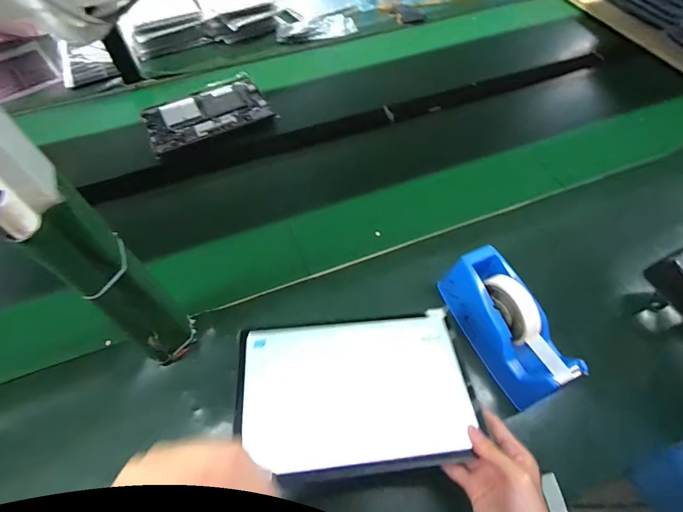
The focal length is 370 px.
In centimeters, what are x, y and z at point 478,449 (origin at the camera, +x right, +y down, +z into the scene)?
(13.4, 18.9, 36.7)

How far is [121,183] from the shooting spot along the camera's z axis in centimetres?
73.4

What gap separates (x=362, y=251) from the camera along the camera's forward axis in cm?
67.7

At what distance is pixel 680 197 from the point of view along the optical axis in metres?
0.674

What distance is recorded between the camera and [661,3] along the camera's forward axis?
0.929 m

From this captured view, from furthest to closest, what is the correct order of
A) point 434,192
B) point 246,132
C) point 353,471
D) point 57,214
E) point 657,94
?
point 657,94, point 246,132, point 434,192, point 353,471, point 57,214

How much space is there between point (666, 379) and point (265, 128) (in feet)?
2.778

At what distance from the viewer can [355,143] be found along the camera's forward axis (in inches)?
33.63

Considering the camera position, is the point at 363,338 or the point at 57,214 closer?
the point at 57,214

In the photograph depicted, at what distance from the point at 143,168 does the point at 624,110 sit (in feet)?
3.521

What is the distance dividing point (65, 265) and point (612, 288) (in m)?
0.771

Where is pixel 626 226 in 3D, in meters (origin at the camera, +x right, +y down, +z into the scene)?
(0.500, -0.051, 0.658)

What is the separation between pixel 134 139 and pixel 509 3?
45.32 inches

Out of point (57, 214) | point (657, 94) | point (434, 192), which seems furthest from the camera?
point (657, 94)

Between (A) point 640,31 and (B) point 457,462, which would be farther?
(A) point 640,31

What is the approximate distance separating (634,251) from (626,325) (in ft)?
0.416

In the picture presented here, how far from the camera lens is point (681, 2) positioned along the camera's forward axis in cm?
89.4

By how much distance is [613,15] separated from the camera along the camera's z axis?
1040 mm

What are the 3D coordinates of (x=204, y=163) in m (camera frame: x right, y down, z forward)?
(-0.290, -0.196, 0.791)

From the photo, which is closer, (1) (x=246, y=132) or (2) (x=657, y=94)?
(1) (x=246, y=132)

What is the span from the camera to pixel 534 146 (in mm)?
740

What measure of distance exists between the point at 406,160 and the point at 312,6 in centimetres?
62.0

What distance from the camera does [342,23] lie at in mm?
998
